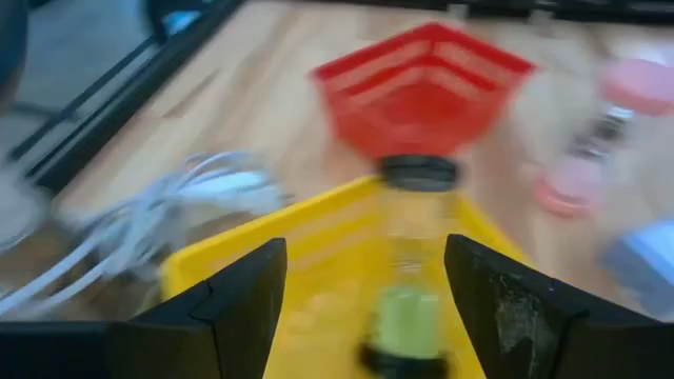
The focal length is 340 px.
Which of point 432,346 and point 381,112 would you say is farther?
point 381,112

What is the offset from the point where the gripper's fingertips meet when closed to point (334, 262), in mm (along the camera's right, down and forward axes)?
(-13, 25, 107)

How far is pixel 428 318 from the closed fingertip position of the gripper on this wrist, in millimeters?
68

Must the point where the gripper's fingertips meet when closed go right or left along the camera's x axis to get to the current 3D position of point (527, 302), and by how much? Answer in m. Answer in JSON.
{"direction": "right", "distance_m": 0.027}

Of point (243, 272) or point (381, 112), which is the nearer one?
point (243, 272)

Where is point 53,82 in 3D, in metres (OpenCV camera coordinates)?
(-1.638, -0.631, 1.931)

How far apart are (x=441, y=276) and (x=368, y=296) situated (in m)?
0.048

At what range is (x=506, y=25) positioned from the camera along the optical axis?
17.54 inches

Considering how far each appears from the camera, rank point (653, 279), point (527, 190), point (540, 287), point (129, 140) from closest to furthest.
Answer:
point (540, 287)
point (653, 279)
point (527, 190)
point (129, 140)

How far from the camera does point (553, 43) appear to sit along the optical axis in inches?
16.32

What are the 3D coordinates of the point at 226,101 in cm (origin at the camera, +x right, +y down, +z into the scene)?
(-11.3, -9.2, 34.2)

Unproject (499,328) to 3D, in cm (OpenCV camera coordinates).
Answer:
(3.6, 3.1, 7.7)

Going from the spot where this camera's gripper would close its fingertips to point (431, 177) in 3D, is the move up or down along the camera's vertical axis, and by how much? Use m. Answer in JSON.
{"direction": "up", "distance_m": 0.026}

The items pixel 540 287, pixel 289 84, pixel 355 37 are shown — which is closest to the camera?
pixel 540 287

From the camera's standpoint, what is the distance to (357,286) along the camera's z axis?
0.210 metres

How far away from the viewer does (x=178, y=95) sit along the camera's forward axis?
351 millimetres

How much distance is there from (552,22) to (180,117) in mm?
480

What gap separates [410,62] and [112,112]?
283mm

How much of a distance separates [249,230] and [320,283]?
0.211ft

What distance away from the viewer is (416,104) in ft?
1.089

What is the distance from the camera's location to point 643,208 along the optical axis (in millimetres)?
249

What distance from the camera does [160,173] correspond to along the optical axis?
0.278 meters

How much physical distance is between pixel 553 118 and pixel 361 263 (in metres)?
0.243

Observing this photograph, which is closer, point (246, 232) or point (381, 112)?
point (246, 232)

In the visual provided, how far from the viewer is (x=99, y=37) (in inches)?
89.81

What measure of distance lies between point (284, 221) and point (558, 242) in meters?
0.187

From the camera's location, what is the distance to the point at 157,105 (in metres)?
0.339
